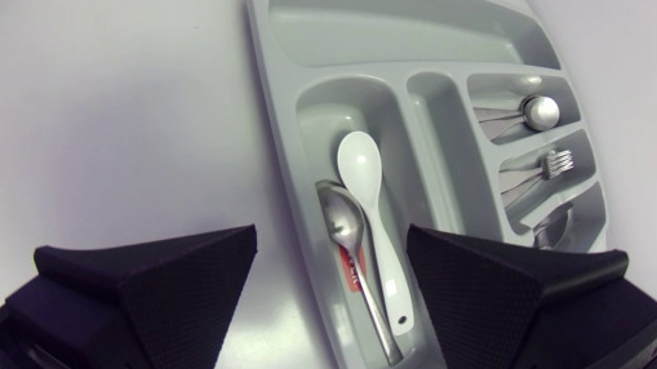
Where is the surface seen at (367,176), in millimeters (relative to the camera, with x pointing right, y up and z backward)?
(23, 5, -172)

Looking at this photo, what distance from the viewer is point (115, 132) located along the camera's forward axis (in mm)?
131

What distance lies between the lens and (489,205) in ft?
0.549

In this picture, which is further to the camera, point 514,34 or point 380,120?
point 514,34

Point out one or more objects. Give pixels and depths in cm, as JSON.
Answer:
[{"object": "fork", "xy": [554, 161], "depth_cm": 26.4}, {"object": "metal spoon", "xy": [354, 243], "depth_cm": 16.3}, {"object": "white spoon", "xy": [360, 172], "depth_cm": 17.0}]

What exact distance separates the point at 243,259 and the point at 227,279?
1.4cm

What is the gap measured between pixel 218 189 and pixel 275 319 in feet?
0.253

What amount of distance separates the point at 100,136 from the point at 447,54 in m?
0.285

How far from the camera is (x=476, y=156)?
0.555ft

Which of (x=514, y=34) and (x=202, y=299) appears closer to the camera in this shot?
(x=202, y=299)

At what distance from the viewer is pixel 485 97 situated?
242 mm

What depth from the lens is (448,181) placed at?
0.627 ft

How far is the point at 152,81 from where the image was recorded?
144mm

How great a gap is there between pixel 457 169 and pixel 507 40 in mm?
252

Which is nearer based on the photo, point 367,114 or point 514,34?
point 367,114

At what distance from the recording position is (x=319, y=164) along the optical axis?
0.559ft

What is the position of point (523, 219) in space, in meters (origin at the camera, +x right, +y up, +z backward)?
(0.160, -0.033, -0.203)

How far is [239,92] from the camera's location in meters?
0.163
